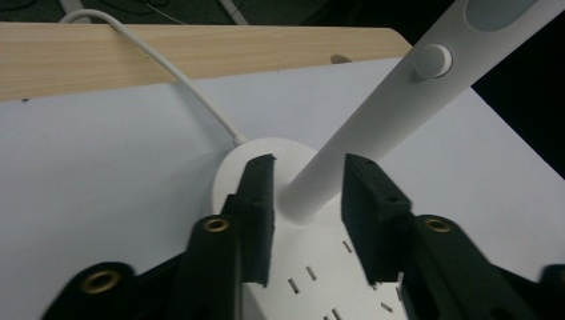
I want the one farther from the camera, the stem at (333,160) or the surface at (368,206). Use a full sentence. Of the stem at (333,160) and the surface at (368,206), the more remote from the camera is the stem at (333,160).
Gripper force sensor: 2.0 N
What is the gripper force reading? The gripper force reading is 2.0 N.
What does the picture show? A black two-fingered gripper is over a white device with a round base, a slanted post and a cable, on a white surface with a wooden edge.
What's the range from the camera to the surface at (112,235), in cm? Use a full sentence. The surface at (112,235) is at a depth of 15.2 centimetres.
